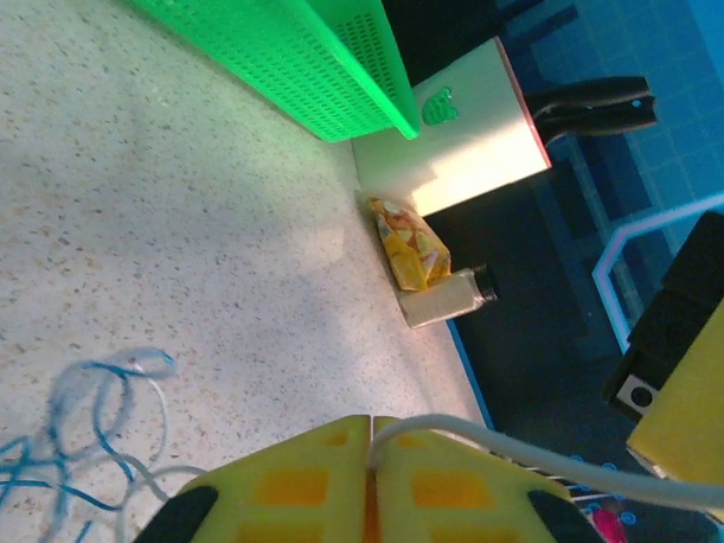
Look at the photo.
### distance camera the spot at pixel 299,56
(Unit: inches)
13.8 in.

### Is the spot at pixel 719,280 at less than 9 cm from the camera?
No.

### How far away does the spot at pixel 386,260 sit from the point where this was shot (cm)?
55.0 cm.

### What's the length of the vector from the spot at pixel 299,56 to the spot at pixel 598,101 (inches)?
13.2 in.

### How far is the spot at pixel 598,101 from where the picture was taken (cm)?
49.0 cm.

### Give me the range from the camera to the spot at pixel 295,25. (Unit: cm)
31.5 cm.

